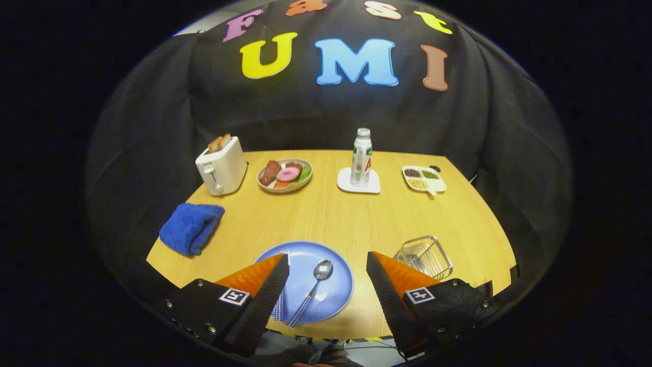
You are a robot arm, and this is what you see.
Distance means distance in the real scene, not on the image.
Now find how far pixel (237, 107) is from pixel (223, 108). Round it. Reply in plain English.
The straight-line distance between pixel (223, 108) and pixel (237, 107) is 10 cm.

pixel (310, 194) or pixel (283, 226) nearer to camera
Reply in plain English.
Between pixel (283, 226) and pixel (310, 194), the nearer to the camera turns out to be pixel (283, 226).

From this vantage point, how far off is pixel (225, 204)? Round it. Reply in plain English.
The distance from the camera to pixel (225, 204) is 48 cm.

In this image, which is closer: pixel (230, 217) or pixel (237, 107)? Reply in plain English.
Of pixel (230, 217) and pixel (237, 107), the lower depth value goes to pixel (230, 217).

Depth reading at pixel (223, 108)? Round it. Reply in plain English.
The range from the camera to pixel (223, 108) is 65 cm.

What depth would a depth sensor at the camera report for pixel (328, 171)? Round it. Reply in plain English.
The distance from the camera to pixel (328, 171) is 64 cm.

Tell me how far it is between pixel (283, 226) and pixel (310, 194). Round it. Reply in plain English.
In the real scene, pixel (283, 226) and pixel (310, 194) are separated by 16 cm, point to point.

